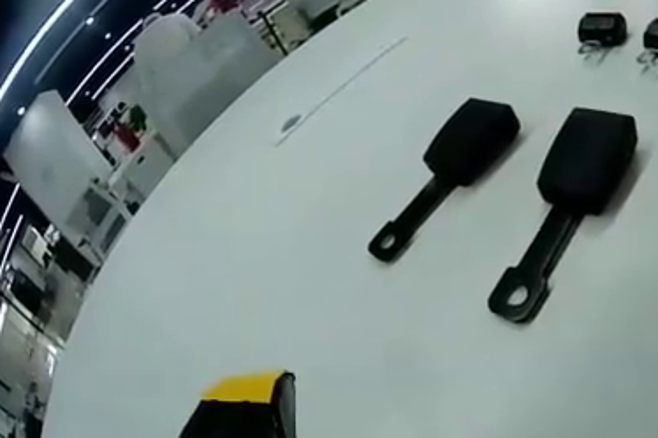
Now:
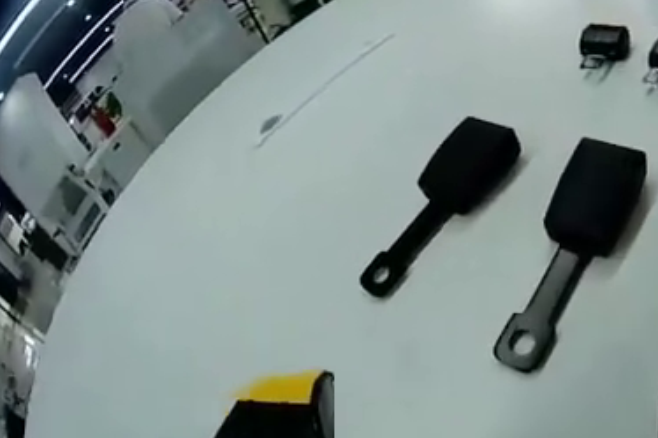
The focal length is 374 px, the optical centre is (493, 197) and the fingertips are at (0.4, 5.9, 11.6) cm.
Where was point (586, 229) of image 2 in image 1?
[577, 190]
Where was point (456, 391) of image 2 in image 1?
[452, 344]
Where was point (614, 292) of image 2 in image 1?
[607, 247]
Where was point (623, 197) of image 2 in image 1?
[613, 160]
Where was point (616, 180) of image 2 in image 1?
[606, 143]
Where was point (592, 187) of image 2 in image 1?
[582, 151]
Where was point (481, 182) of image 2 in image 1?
[482, 155]
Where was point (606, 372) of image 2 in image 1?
[599, 321]
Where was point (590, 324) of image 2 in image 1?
[582, 276]
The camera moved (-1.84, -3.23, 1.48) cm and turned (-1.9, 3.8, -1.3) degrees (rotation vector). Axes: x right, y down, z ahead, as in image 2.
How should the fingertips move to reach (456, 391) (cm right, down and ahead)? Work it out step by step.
Match in image 1: (452, 344)
Lens distortion: too large to triangulate
Depth ≈ 19.5 cm
Right of the camera ≈ -2.1 cm
Down from the camera ≈ 11.2 cm
From the fingertips = (right, down, depth) - fingertips = (-2.1, 11.2, 19.5) - (0.4, 5.9, 11.6) = (-2.5, 5.3, 7.9) cm
Between the fingers? no
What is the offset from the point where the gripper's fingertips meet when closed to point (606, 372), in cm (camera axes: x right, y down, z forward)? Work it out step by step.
Match in image 1: (599, 321)
Lens distortion: too large to triangulate
Depth ≈ 18.2 cm
Right of the camera ≈ 6.1 cm
Down from the camera ≈ 9.5 cm
From the fingertips = (right, down, depth) - fingertips = (6.1, 9.5, 18.2) - (0.4, 5.9, 11.6) = (5.7, 3.6, 6.6) cm
Between the fingers? no
